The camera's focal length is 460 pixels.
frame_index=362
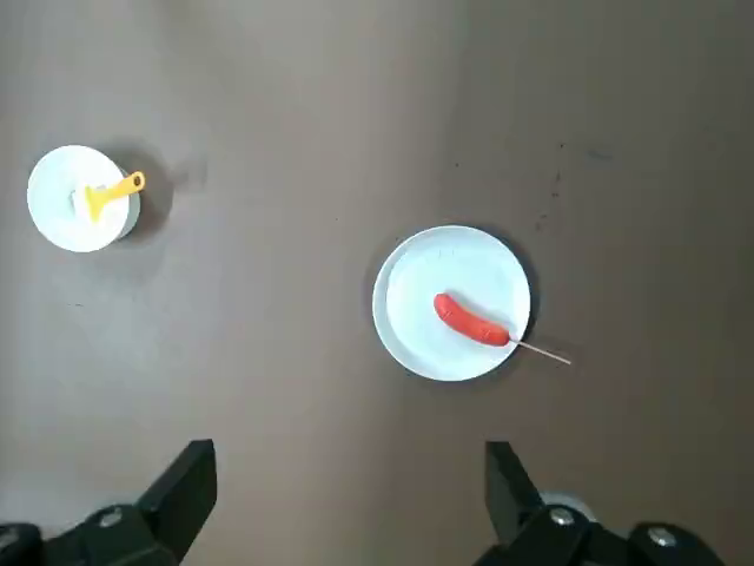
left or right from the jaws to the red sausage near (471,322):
right
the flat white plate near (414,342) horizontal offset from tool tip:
right: 50mm
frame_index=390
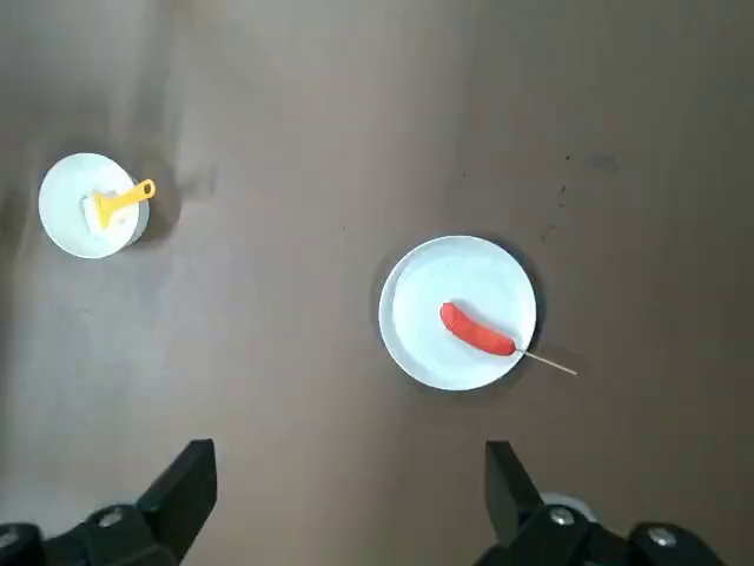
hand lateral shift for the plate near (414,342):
right: 50mm
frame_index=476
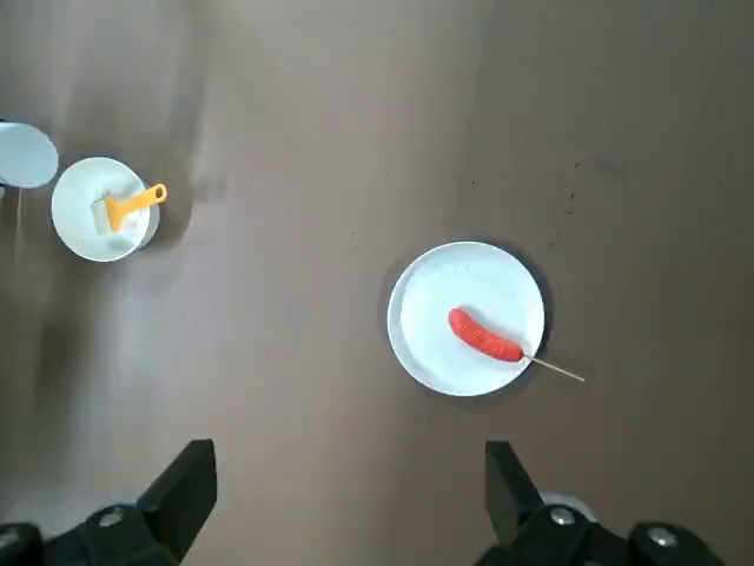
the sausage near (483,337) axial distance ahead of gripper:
369mm
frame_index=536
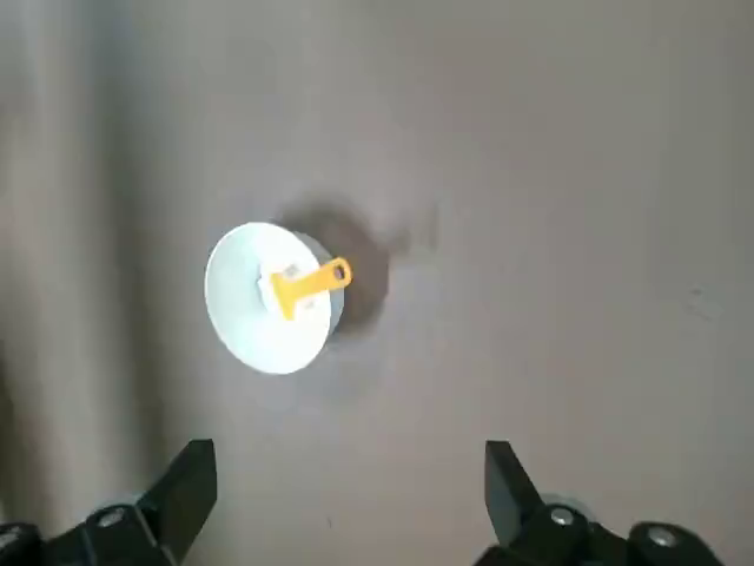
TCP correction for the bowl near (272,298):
left: 82mm and up: 16mm
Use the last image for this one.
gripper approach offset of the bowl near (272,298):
235mm
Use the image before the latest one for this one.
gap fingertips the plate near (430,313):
402mm
